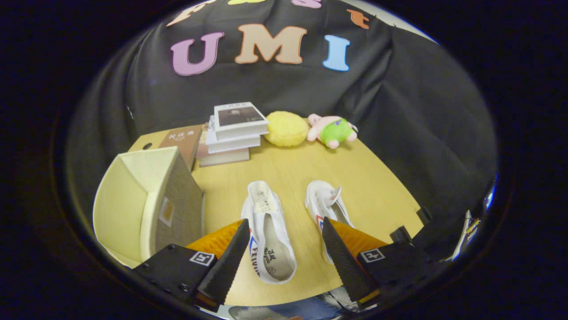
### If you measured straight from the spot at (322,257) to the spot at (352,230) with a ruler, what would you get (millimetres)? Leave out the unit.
200

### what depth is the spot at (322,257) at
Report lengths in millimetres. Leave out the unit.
228

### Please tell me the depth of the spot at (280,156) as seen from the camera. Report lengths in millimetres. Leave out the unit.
494

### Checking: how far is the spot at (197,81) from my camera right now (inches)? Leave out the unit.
23.8

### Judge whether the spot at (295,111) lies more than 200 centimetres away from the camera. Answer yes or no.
No

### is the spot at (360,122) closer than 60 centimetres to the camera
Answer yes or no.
No

